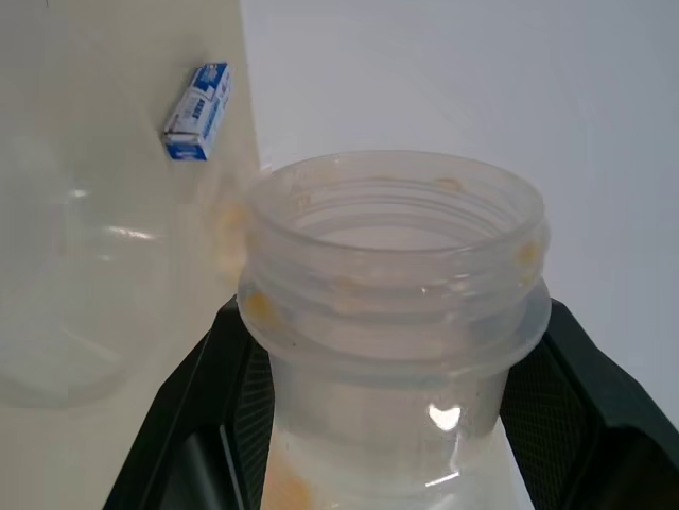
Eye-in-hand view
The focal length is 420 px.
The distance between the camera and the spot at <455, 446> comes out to 7.6 cm.
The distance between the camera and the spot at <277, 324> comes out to 6.8 cm.
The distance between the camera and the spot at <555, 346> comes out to 6.7 cm.
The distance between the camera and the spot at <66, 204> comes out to 27.0 cm.
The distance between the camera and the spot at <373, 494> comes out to 8.5 cm.
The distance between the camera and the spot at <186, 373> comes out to 6.4 cm.
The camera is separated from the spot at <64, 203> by 26.9 cm.
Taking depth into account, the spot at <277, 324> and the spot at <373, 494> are 4.5 cm apart.
